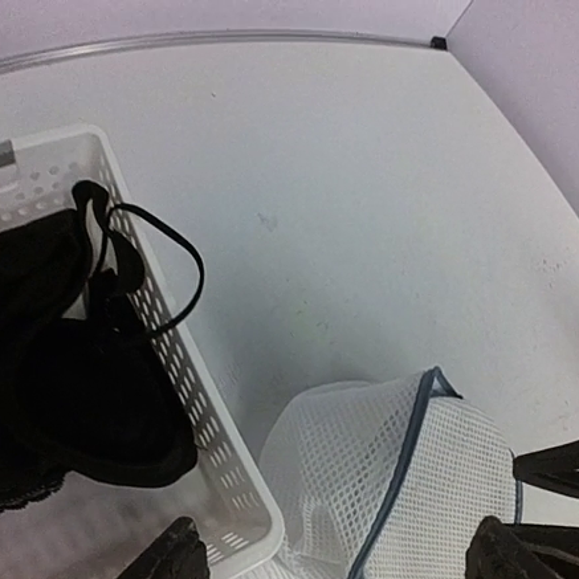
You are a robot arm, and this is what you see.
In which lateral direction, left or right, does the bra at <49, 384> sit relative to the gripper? left
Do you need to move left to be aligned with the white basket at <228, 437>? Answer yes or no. yes
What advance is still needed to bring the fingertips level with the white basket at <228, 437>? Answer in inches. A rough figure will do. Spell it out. four inches
